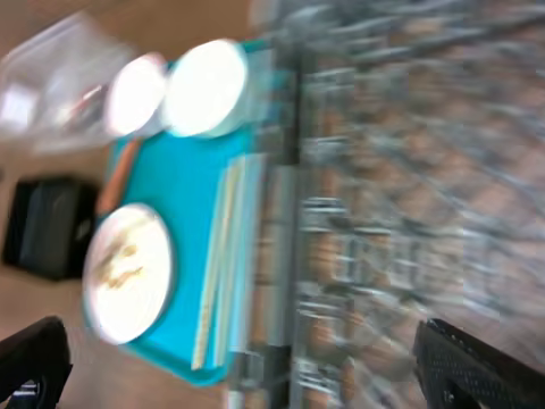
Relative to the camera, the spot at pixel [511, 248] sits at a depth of 28.4 centimeters.
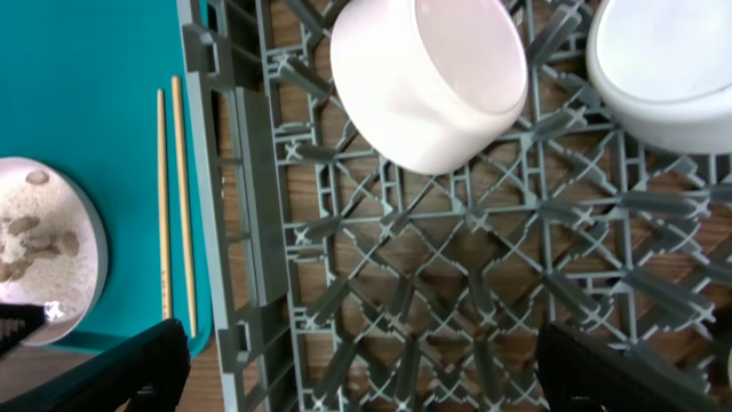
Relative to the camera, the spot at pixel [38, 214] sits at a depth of 36.6 centimeters.
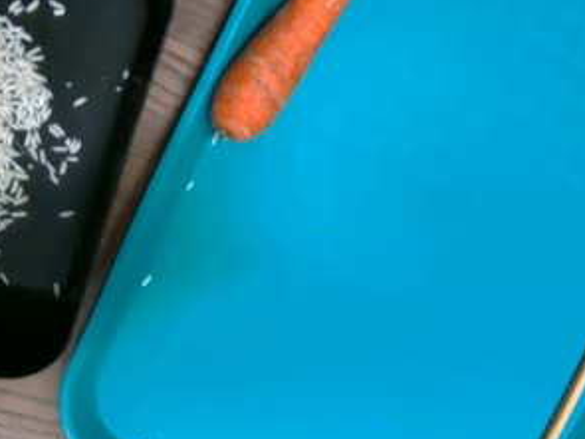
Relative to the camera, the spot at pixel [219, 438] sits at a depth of 33.4 centimeters.
